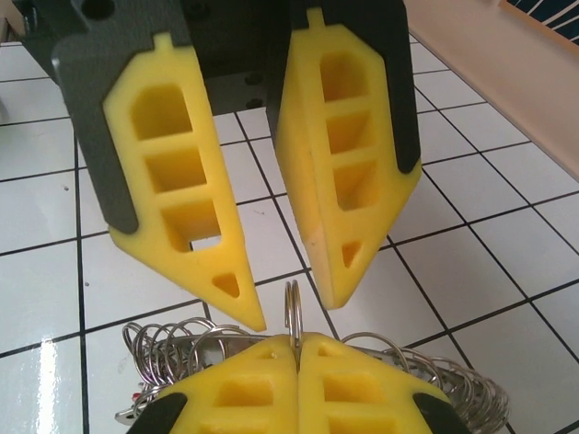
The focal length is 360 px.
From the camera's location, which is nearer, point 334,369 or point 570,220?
point 334,369

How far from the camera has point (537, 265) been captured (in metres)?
0.38

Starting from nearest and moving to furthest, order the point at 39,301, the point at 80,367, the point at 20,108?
1. the point at 80,367
2. the point at 39,301
3. the point at 20,108

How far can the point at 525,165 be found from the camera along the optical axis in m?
0.49

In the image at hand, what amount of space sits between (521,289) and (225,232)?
0.38 meters

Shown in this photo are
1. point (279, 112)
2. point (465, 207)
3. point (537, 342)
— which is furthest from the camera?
point (465, 207)

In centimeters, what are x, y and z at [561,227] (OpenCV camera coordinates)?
(32.1, 1.3, 42.3)

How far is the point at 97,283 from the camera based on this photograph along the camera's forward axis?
32.4cm

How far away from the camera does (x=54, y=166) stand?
1.333ft

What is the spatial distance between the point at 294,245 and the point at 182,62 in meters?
0.30

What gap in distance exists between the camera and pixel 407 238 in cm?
39.1

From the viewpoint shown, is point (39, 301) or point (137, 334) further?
point (39, 301)

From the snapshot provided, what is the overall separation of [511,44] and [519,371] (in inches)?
19.78

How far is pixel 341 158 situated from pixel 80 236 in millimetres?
347

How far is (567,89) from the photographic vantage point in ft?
1.65

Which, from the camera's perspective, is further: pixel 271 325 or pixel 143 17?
pixel 271 325

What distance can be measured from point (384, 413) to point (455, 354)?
30.1 centimetres

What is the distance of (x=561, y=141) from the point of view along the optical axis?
52.2cm

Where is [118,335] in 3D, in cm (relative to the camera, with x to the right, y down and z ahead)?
(-14.1, 9.7, 29.7)

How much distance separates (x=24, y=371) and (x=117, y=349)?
0.07 metres

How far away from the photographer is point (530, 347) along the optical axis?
32.5cm

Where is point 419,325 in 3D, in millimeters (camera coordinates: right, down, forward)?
(118, 99, 329)

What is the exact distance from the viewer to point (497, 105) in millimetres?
601
